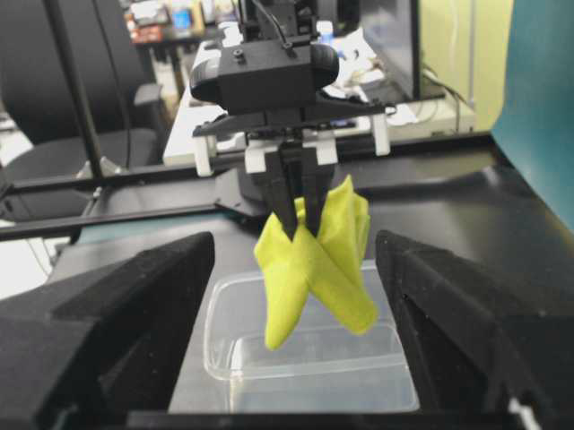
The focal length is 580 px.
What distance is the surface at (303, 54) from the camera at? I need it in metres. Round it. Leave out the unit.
0.38

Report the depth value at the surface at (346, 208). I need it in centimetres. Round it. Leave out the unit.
43

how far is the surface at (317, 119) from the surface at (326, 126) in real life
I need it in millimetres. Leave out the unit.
25

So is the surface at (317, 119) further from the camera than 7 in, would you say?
yes

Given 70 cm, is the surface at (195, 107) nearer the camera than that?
no

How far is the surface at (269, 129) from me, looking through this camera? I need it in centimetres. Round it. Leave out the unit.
42

